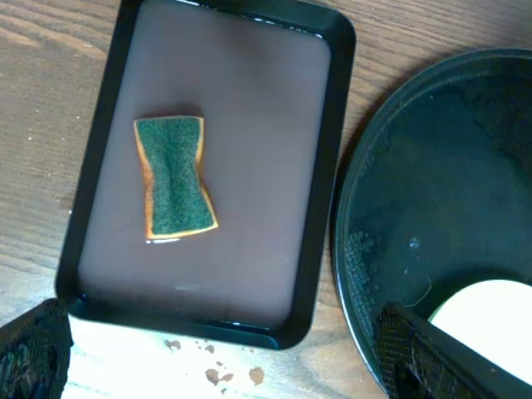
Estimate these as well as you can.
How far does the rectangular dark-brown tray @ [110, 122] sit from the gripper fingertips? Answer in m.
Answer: Roughly 0.25 meters
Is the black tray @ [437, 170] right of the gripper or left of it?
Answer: Right
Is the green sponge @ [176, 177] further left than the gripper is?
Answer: Yes
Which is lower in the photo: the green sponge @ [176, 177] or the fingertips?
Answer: The fingertips
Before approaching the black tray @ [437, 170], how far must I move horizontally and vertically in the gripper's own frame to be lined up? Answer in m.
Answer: Right by 0.19 meters / down by 0.07 meters
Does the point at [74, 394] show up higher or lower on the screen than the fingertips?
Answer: Lower
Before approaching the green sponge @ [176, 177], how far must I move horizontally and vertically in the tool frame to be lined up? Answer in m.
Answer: Left by 0.04 meters / down by 0.06 meters
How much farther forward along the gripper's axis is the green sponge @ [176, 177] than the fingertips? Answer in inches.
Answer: Roughly 8 inches
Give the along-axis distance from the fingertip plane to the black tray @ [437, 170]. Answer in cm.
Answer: Roughly 25 centimeters
